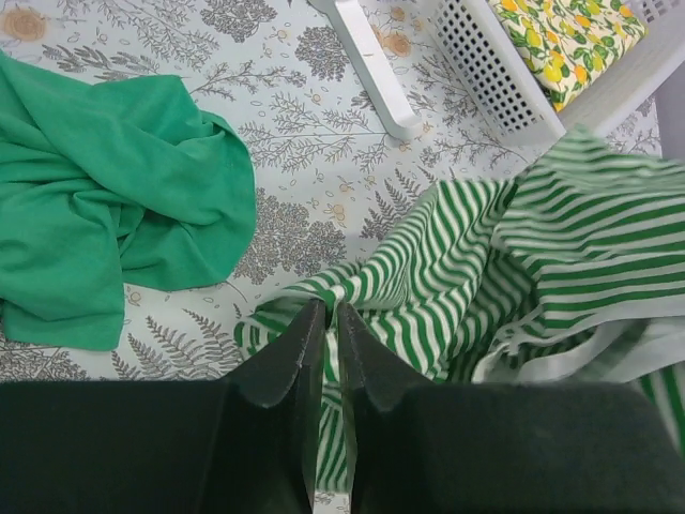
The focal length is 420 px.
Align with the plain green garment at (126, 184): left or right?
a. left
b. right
a
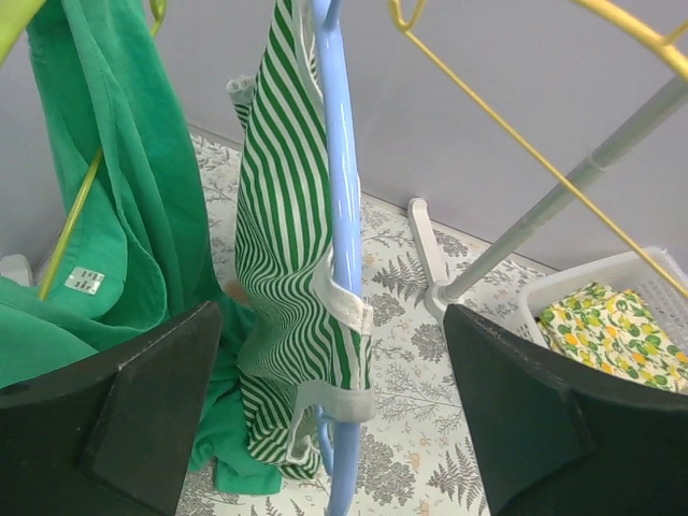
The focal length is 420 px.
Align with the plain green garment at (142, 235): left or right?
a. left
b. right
a
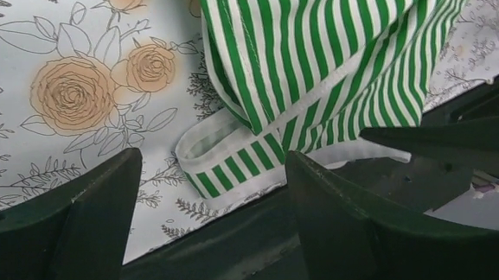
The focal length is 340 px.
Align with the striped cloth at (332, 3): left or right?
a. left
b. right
b
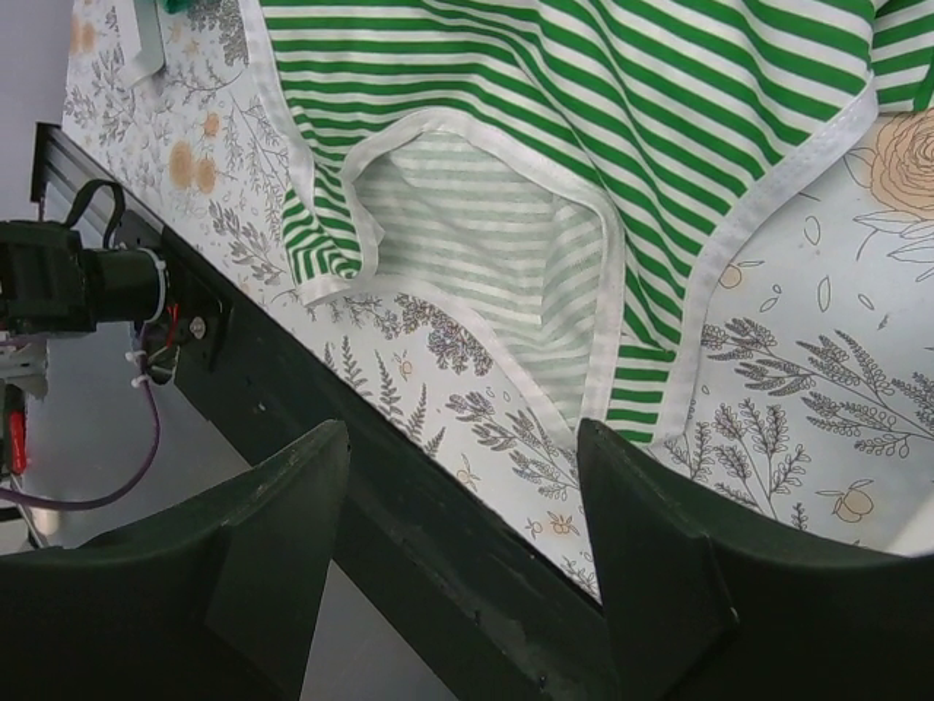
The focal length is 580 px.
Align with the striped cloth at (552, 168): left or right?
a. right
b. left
a
